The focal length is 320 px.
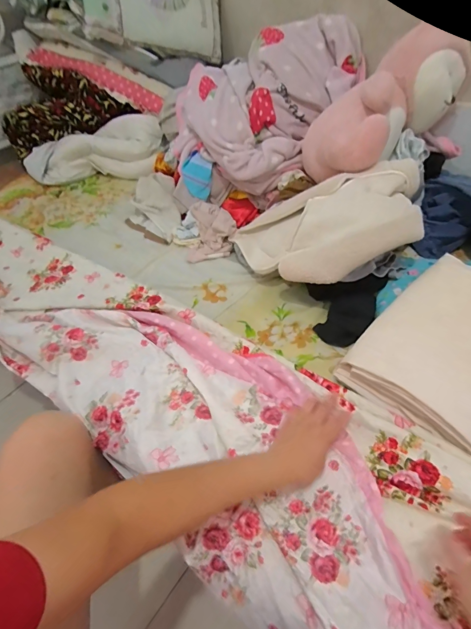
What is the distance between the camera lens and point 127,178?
1.251m

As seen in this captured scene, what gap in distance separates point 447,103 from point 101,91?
1.059m

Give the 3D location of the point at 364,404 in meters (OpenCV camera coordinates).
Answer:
(0.225, 0.157, 0.559)

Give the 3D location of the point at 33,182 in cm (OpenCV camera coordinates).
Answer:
(-74.3, -48.5, 118.2)

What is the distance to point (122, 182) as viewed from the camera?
1.222 meters

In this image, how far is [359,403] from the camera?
1.836ft

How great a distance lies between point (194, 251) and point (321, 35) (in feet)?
2.491

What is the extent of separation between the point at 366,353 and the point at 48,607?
544 mm

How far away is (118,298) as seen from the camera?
2.474 ft

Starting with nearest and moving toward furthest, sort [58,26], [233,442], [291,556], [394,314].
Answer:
1. [291,556]
2. [233,442]
3. [394,314]
4. [58,26]

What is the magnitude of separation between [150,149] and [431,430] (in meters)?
1.184

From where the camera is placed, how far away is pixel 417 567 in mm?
416

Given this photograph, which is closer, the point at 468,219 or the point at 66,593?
the point at 66,593

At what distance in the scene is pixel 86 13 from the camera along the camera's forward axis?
3.192 ft

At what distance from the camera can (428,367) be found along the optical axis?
1.811 ft

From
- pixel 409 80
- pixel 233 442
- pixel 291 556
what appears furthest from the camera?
pixel 409 80

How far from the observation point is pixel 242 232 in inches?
35.03

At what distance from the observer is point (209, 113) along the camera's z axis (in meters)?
0.906

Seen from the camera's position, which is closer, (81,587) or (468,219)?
(81,587)

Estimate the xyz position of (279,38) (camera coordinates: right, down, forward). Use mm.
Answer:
(132, -820, 964)

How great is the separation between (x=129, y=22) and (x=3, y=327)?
102.5cm

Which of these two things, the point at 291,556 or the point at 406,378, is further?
the point at 406,378

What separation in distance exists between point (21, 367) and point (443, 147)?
1.265 m
